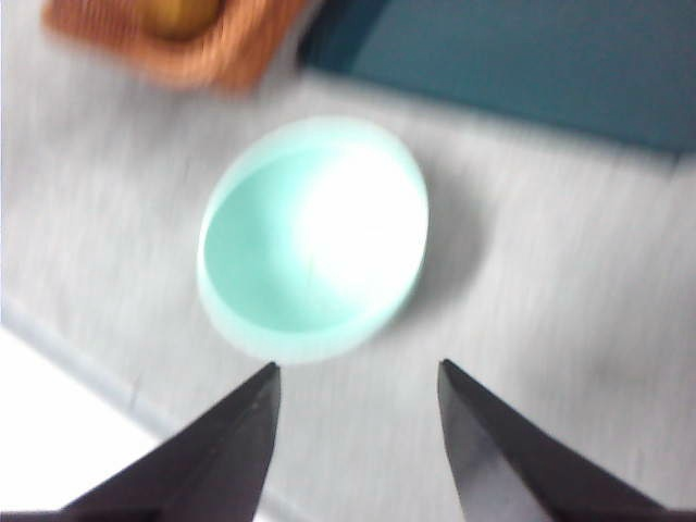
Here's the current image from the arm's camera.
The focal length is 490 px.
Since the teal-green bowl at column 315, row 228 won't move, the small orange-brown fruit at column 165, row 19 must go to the right in the image to meet it.
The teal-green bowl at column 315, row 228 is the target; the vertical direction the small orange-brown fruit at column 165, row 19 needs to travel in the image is down.
